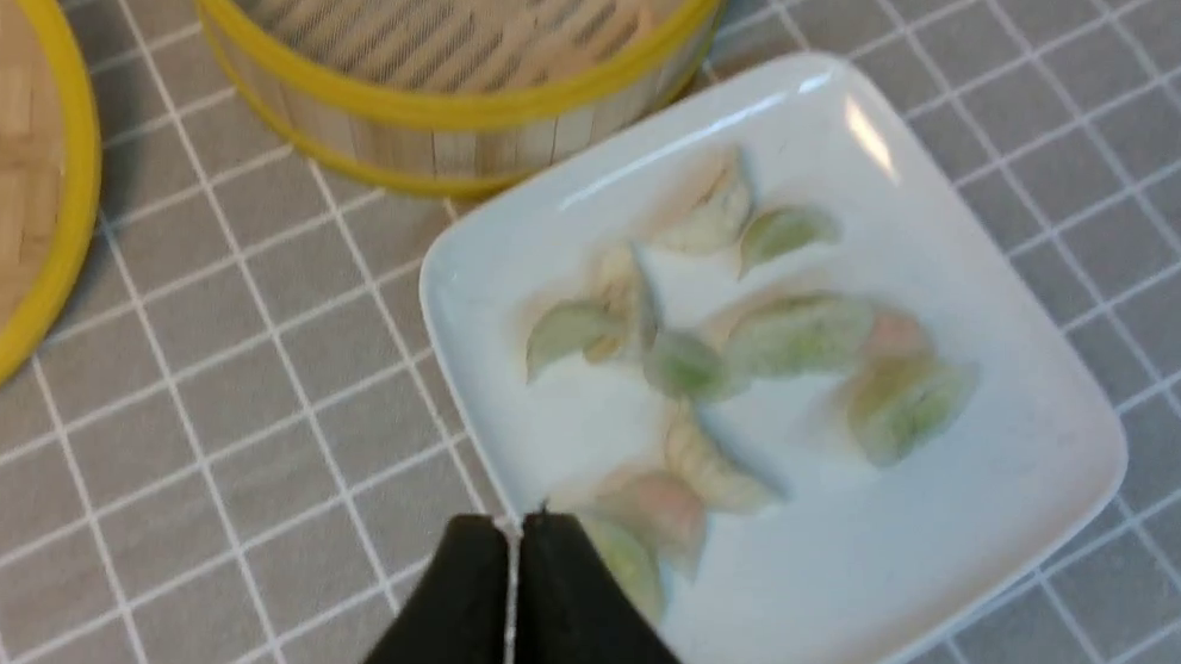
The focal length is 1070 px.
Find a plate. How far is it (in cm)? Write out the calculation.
Location: (843, 576)
Edges: (586, 151), (942, 633)
Apparent size = √((942 − 586)² + (633 − 151)²) = 599 px
Physical size ≈ 23.9 cm
Depth = focal length × physical size / apparent size = 1070 × 23.9 / 599 = 42.7 cm
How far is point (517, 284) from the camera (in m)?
0.460
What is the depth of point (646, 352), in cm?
43.7
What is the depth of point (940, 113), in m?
0.507
